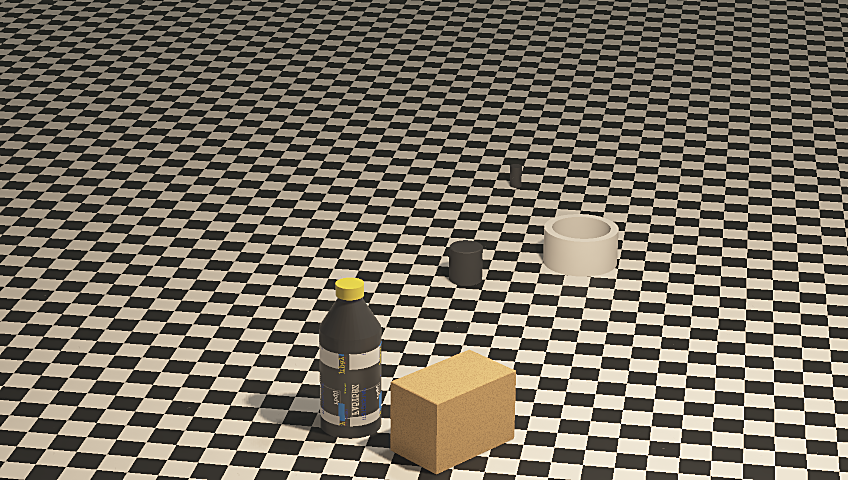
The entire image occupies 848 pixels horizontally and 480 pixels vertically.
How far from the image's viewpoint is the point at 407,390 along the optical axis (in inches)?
76.68

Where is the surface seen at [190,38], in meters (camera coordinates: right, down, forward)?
(-0.420, -0.362, 3.410)

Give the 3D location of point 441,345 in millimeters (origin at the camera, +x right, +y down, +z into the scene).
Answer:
(21, 124, 2234)

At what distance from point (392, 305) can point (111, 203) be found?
0.523 meters

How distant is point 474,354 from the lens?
2.025 meters

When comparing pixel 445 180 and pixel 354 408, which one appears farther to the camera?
pixel 445 180

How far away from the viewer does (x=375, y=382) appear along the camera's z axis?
2.010 meters

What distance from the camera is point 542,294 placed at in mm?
2374

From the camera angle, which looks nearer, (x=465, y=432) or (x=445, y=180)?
(x=465, y=432)

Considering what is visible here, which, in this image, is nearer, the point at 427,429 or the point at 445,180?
the point at 427,429

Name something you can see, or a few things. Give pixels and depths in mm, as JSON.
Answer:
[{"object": "bottle", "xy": [350, 365], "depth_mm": 1987}]

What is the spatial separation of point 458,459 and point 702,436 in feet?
0.888

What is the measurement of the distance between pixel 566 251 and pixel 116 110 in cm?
93.6

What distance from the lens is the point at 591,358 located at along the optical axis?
220.5 centimetres

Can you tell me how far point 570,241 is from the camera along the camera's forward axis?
241.2 centimetres

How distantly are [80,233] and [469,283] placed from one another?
54.6cm

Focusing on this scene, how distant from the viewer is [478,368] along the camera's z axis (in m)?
1.994

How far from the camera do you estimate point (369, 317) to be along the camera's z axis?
78.36 inches
